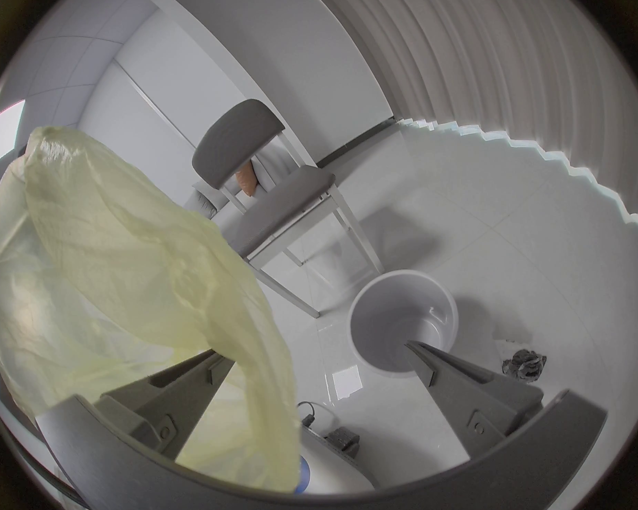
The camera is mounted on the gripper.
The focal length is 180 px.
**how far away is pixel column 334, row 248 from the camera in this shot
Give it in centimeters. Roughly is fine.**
The depth is 95 centimeters.

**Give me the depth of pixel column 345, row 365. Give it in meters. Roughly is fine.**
It's about 0.54 meters away.

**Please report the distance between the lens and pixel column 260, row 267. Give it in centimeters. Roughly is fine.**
53 centimeters, roughly.

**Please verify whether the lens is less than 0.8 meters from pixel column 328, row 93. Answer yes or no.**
No.

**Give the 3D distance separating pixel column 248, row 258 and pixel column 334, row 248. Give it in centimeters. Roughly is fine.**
Approximately 54 centimeters.

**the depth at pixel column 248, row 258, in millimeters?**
That's 494 millimeters.

